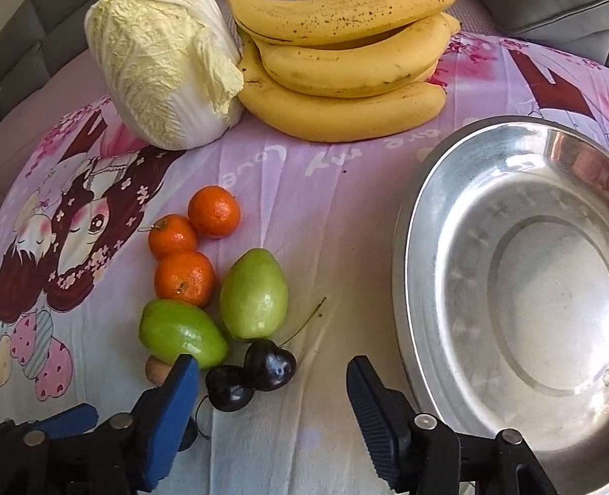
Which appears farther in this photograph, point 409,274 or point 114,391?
point 114,391

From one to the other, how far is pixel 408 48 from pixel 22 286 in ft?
1.474

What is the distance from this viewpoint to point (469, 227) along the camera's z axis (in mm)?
172

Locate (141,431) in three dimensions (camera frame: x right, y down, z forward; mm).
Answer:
(-41, 47, 62)

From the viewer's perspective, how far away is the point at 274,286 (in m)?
0.163

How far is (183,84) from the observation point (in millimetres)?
183

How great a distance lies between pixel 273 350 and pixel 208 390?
4.4 cm

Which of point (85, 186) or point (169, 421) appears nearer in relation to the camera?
point (169, 421)

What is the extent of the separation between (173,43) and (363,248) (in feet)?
0.577

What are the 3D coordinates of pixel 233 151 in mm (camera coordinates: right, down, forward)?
(-57, -80, 244)

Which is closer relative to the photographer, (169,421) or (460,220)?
(169,421)

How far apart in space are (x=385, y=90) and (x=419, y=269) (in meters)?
0.132

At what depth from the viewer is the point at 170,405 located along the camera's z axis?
7.6cm

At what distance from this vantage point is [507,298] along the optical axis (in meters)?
0.151

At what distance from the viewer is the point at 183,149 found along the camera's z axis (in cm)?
26.1

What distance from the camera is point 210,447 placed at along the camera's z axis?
0.477 feet

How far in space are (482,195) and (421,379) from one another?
12.6 cm

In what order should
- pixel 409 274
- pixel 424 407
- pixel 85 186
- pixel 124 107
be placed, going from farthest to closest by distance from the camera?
pixel 85 186 → pixel 124 107 → pixel 409 274 → pixel 424 407

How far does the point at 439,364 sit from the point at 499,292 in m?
0.058

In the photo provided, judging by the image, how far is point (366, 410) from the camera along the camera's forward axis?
0.087 m

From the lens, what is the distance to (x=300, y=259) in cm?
18.9

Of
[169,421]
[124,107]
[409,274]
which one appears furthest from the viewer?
[124,107]

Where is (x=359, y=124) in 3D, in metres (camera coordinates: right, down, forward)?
(0.042, -0.090, 0.215)
